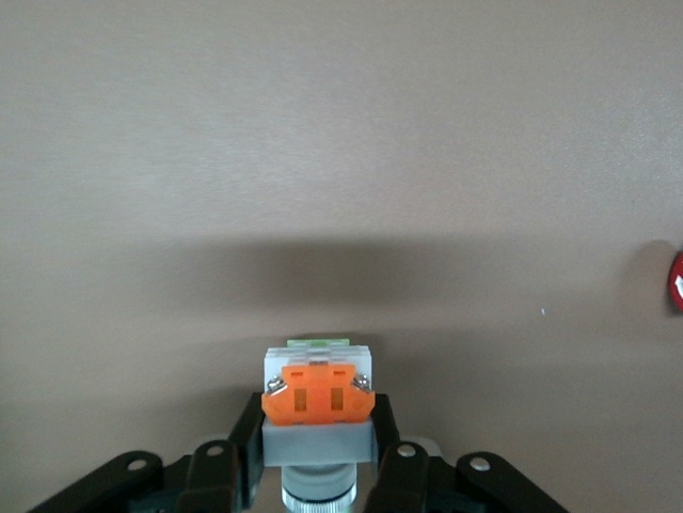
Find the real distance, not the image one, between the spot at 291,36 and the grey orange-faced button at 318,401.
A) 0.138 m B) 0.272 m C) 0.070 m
A
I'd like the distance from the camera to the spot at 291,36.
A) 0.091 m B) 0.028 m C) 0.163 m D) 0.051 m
C
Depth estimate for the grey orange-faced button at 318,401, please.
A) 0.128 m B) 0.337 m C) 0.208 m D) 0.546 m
A
